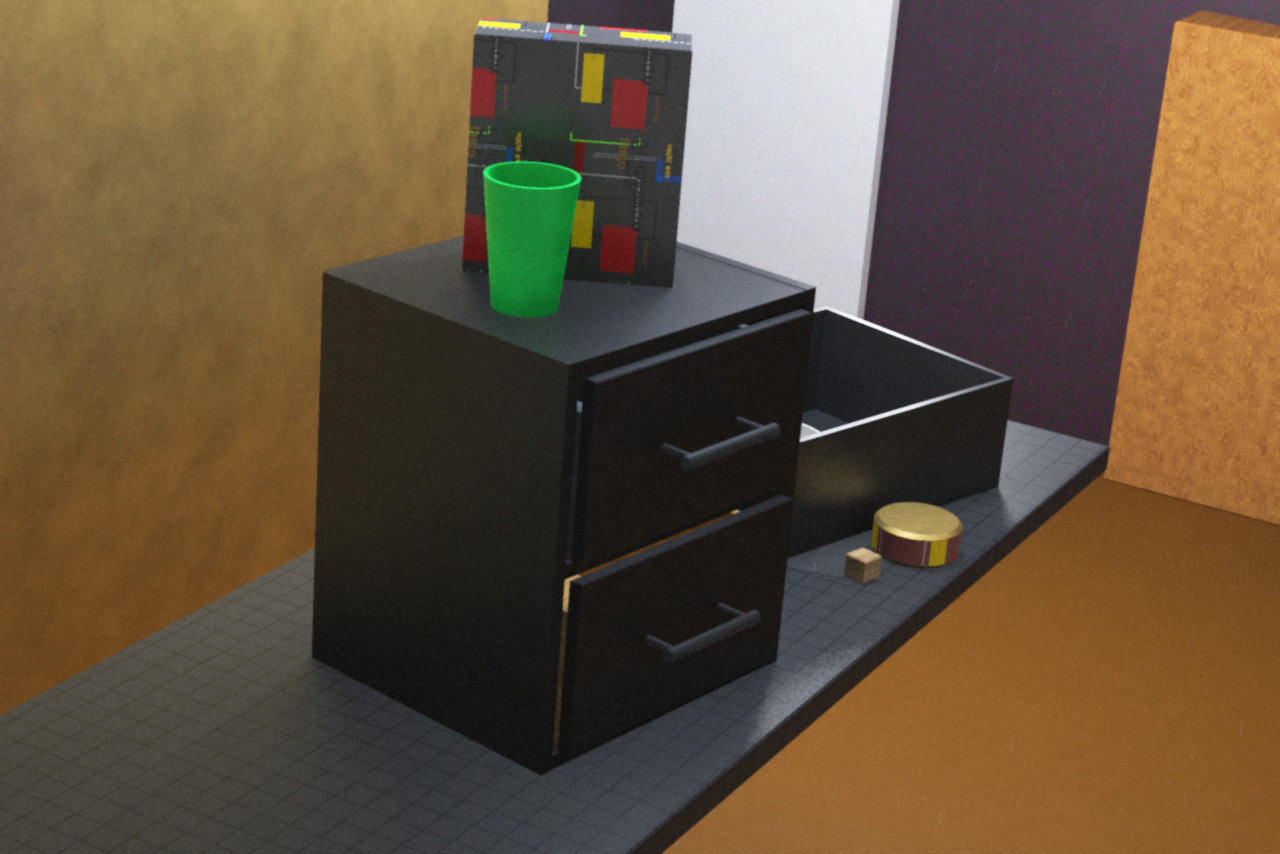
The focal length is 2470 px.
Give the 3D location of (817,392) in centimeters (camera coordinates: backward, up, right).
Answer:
(-271.0, 3.8, 19.5)

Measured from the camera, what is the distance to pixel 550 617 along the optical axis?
1.88 meters

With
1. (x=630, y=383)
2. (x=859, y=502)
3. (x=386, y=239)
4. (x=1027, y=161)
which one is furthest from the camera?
(x=1027, y=161)

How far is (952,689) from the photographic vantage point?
3.86 m

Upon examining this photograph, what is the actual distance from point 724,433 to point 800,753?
1.75 meters

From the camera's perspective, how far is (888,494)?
242.6 centimetres

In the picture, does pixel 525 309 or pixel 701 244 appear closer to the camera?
pixel 525 309

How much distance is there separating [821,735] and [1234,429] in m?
1.29

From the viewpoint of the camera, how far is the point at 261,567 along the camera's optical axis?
2.67 metres

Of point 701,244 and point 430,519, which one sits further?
point 701,244

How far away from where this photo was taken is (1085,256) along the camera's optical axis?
479.2 centimetres

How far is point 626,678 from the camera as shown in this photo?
1.96 metres

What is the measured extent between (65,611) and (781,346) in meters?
0.82

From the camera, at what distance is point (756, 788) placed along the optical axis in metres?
3.53

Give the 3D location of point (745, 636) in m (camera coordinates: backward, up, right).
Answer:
(-2.072, -0.176, 0.089)

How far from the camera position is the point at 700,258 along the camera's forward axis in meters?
2.07

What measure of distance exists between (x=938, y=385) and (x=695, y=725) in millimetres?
680
